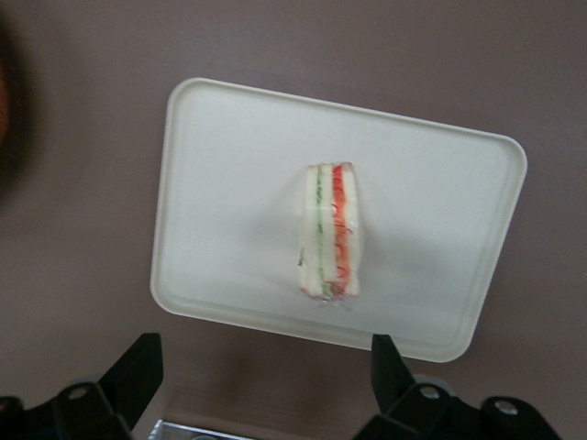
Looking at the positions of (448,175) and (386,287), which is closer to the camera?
(448,175)

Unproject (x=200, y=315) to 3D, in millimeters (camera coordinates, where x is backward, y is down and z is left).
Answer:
(-424, 109, 114)

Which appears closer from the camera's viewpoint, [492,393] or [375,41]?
[375,41]

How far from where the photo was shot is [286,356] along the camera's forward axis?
1.434 feet

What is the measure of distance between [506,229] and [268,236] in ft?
0.87

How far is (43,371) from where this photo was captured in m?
0.46

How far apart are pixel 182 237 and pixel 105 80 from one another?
0.19 metres

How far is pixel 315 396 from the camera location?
448 mm

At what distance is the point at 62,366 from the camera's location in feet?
1.49

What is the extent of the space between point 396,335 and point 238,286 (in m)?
0.20

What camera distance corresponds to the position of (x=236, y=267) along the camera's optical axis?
16.28 inches

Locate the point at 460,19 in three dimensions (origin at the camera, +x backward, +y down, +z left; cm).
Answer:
(-34.9, -20.3, -16.3)

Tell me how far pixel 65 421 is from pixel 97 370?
0.43 metres

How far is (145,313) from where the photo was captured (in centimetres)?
43.2

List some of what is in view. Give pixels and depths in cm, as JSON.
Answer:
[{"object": "sandwich", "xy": [328, 234], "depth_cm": 33.7}, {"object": "tray", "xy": [229, 174], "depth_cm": 39.1}]

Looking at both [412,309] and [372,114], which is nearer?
[372,114]

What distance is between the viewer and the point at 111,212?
406 mm

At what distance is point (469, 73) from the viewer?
0.36m
